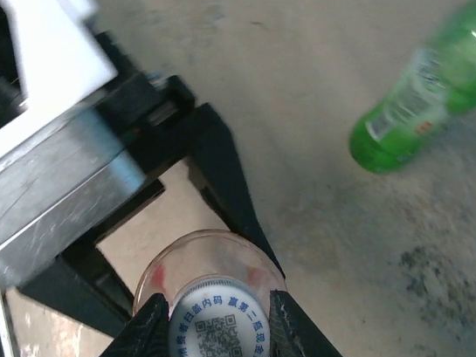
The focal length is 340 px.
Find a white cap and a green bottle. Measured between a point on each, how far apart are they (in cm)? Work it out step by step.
White cap: pixel (219, 324), depth ≈ 9.3 cm
Green bottle: pixel (446, 81), depth ≈ 23.4 cm
Gap in the image plane ≈ 19.5 cm
Depth gap = 23.4 - 9.3 = 14.1 cm
Distance = √(gap in the image plane² + depth gap²) = √(19.5² + 14.1²) = 24.1 cm
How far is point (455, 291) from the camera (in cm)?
33.9
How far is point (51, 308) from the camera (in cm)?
13.1
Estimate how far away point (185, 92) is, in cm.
14.4
